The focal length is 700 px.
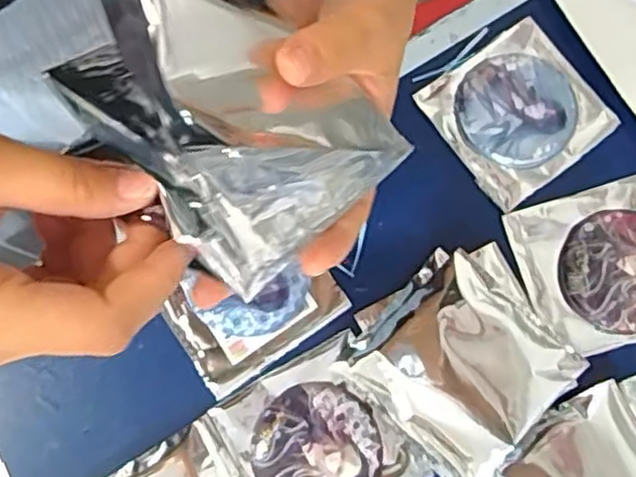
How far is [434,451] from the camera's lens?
1.211 ft

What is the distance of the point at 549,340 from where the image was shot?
372mm

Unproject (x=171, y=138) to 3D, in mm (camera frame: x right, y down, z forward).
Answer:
(-44, -30, 218)

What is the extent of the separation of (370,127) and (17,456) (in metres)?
0.290

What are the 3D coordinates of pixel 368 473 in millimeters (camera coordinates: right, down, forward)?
(28, 131, 387)

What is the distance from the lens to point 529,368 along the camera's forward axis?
0.366m

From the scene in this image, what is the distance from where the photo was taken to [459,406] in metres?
0.368

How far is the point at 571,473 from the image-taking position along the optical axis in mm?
366

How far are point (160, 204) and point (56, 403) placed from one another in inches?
9.30

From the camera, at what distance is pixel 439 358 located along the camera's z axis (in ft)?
1.242

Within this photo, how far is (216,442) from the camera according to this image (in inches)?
15.57

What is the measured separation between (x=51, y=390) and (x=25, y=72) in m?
0.183

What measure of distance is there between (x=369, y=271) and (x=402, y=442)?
100mm

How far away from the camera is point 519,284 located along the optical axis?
16.00 inches

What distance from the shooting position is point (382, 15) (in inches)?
10.25

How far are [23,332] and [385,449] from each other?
0.834 ft

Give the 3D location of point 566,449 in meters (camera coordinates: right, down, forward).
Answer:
(0.135, 0.115, 0.372)

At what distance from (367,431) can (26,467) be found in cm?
19.5
